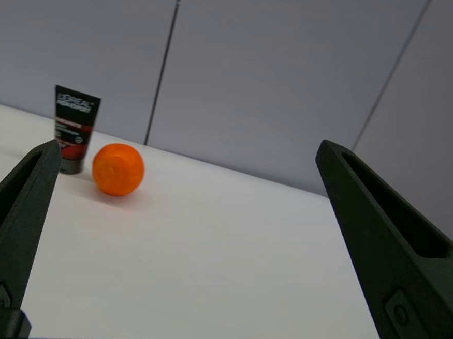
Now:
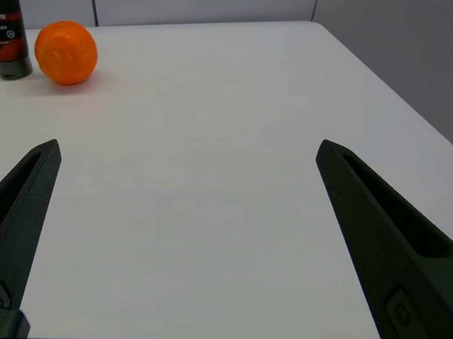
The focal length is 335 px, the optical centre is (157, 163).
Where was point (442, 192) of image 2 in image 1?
out of view
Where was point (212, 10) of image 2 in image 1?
[252, 160]
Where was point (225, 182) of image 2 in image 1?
out of view
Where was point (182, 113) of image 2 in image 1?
[204, 258]
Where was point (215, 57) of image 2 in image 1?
[246, 207]
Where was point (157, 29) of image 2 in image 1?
[200, 163]
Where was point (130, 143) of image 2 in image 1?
[150, 274]
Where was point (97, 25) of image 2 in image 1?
[145, 144]
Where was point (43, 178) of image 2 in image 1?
on the gripper
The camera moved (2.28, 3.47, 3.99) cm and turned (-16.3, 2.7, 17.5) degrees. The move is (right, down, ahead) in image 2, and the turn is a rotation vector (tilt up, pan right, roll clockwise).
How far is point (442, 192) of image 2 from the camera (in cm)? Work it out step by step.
In image 1: out of view, so can't triangulate
Depth ≈ 26.8 cm
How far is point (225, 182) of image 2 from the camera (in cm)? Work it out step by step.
In image 1: out of view, so can't triangulate
Depth ≈ 28.4 cm
